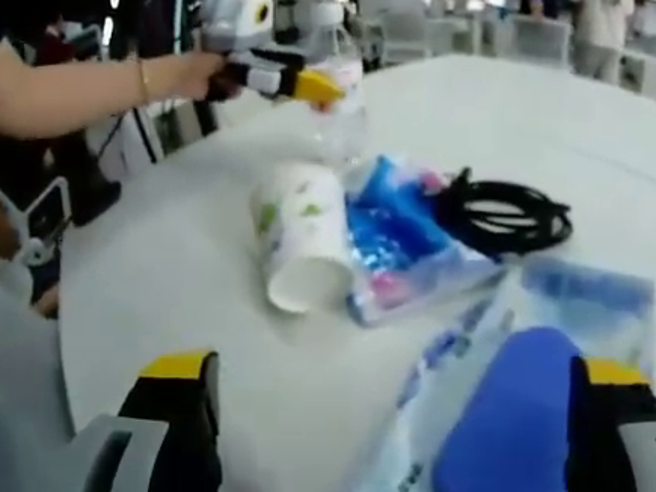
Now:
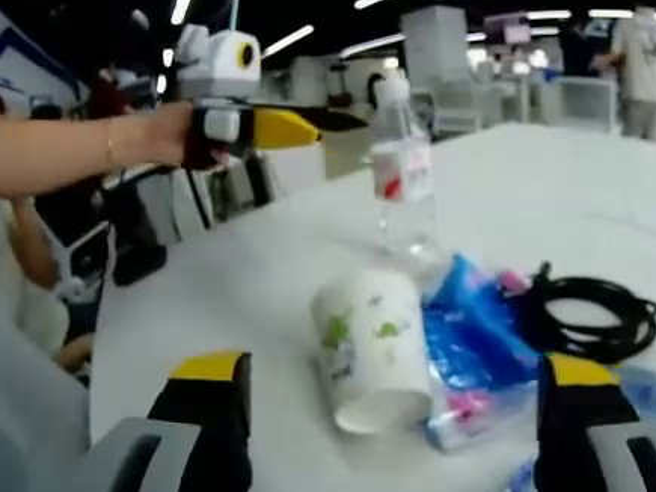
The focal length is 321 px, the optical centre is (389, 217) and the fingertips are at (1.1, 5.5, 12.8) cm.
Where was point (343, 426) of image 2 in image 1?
[275, 302]
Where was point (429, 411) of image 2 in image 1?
[351, 286]
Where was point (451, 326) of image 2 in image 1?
[375, 218]
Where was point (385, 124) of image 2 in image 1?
[317, 45]
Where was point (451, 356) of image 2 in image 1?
[374, 243]
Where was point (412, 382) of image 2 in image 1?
[332, 251]
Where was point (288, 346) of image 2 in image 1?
[230, 243]
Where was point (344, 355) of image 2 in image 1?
[274, 234]
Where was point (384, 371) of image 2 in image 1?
[306, 241]
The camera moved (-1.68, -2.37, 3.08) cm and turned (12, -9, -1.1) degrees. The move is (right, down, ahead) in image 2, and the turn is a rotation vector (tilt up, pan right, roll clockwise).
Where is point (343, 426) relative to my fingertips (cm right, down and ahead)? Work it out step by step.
In image 1: (275, 302)
Lens distortion: too large to triangulate
Depth by eye ≈ 14.3 cm
Right of the camera ≈ -2.5 cm
Down from the camera ≈ 11.1 cm
From the fingertips = (right, down, depth) − fingertips = (-2.5, 11.1, 14.3) − (1.1, 5.5, 12.8) = (-3.6, 5.6, 1.5) cm
Would closing now pinch that exact spot? no
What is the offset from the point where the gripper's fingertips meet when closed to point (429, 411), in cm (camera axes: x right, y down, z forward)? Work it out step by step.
In image 1: (351, 286)
Lens distortion: too large to triangulate
Depth by eye ≈ 15.4 cm
Right of the camera ≈ 2.2 cm
Down from the camera ≈ 10.7 cm
From the fingertips = (right, down, depth) − fingertips = (2.2, 10.7, 15.4) − (1.1, 5.5, 12.8) = (1.1, 5.2, 2.6) cm
Would closing now pinch that exact spot? no
